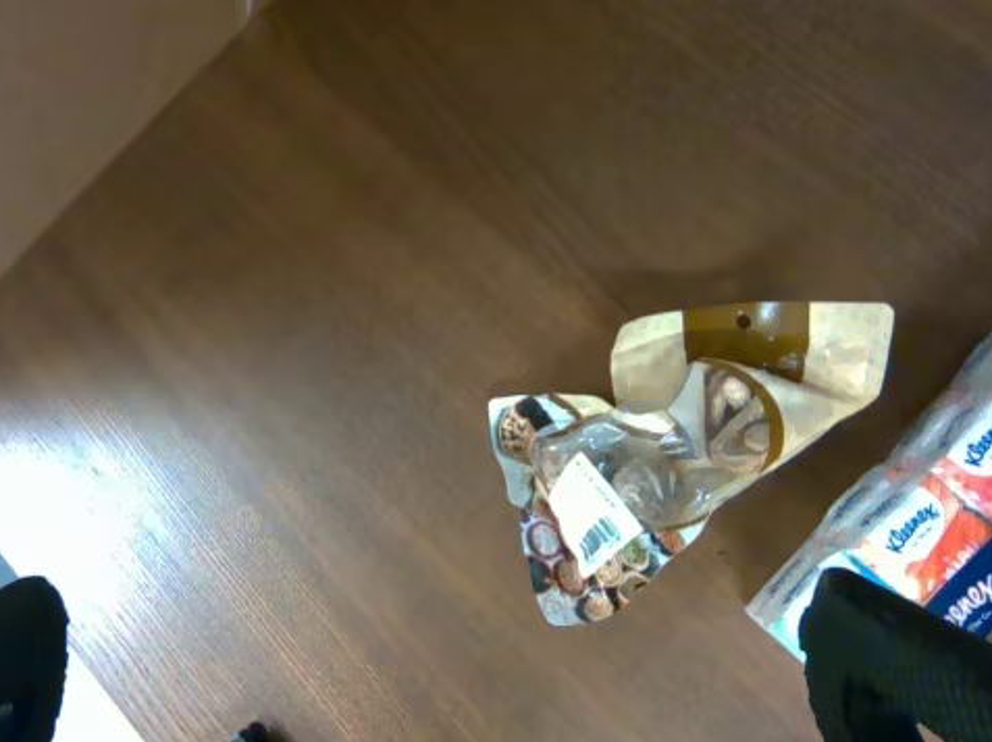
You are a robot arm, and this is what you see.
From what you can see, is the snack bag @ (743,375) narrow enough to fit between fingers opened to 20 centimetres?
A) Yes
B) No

A

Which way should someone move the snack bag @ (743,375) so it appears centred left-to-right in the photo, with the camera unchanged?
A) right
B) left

B

